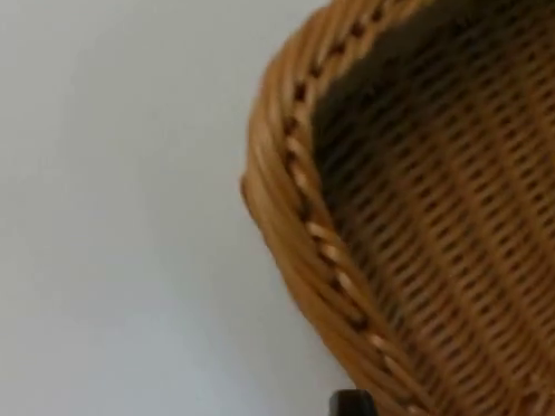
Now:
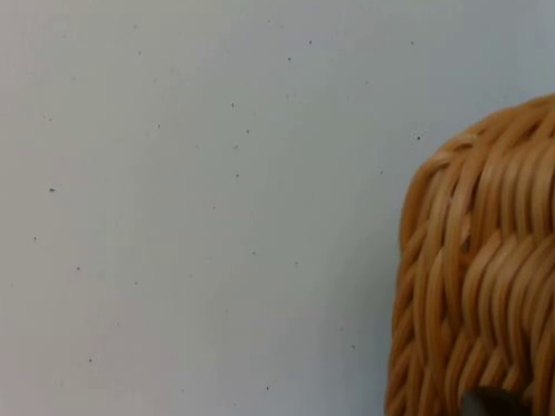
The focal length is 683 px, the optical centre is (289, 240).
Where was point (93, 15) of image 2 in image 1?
out of view
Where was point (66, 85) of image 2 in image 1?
out of view
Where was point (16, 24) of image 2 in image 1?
out of view
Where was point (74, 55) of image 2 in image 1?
out of view
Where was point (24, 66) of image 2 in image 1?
out of view
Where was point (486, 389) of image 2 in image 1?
on the gripper
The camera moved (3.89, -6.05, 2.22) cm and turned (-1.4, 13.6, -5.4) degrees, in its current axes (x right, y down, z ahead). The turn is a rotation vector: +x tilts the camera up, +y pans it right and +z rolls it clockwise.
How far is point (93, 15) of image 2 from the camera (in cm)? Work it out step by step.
In image 1: out of view, so can't triangulate
Depth: about 21.3 cm
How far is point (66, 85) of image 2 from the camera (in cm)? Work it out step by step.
In image 1: out of view, so can't triangulate
Depth: about 21.0 cm
